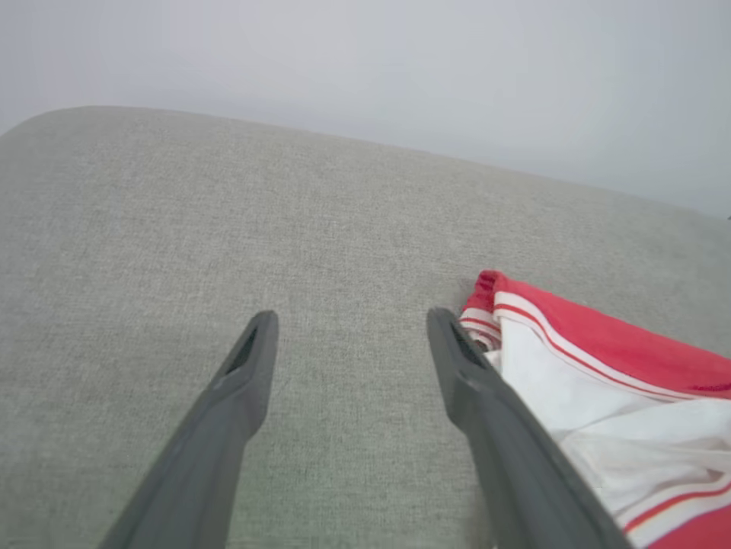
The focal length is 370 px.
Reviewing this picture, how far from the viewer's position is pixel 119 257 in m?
0.210

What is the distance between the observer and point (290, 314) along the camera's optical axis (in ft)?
0.669

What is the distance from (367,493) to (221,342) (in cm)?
9.9

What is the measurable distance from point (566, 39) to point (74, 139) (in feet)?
1.601

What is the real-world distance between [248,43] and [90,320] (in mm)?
328

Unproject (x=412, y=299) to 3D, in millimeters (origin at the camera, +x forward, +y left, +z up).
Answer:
(221, -27, -15)

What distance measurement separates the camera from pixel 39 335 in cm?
17.3

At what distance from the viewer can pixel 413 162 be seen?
313 mm

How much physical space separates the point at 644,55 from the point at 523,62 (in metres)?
0.145

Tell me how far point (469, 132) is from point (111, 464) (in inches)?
18.83

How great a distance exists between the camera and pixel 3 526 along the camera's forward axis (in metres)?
0.128

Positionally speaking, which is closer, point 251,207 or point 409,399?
point 409,399

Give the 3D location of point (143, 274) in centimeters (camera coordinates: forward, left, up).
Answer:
(20.7, 12.7, 0.0)

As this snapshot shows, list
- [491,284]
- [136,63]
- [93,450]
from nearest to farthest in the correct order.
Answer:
1. [93,450]
2. [491,284]
3. [136,63]

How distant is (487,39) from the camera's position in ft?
1.279

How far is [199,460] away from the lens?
6.3 cm

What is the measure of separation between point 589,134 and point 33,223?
23.31 inches

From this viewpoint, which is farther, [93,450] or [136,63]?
[136,63]

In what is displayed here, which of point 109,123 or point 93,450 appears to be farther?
point 109,123

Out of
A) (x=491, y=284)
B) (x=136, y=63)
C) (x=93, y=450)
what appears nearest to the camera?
(x=93, y=450)

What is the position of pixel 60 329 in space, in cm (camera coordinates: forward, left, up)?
(17.7, 15.2, -2.8)

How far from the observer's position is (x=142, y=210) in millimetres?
238

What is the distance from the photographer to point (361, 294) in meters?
0.219
